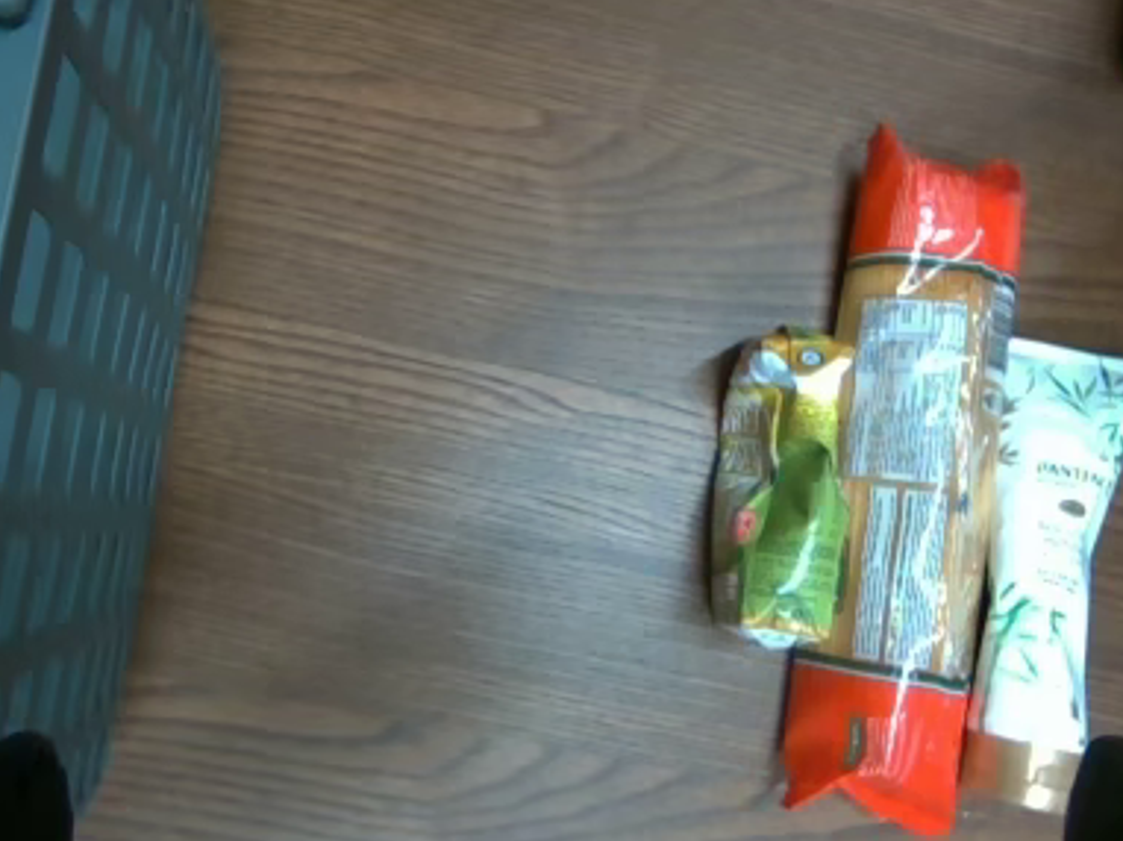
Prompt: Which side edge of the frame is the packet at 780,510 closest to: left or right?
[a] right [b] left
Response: a

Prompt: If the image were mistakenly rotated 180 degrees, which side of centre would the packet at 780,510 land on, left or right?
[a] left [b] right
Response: a

